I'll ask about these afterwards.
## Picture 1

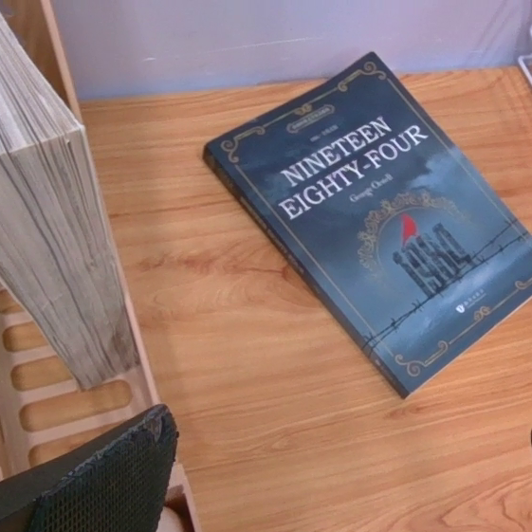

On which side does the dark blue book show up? right
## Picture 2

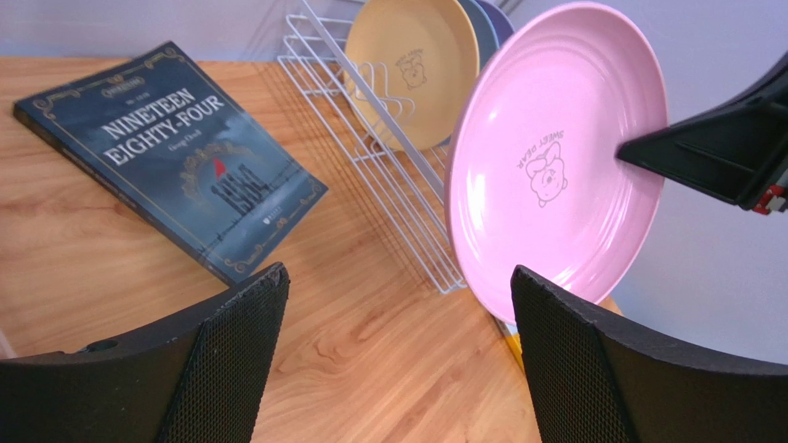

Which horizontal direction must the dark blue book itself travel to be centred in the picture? right
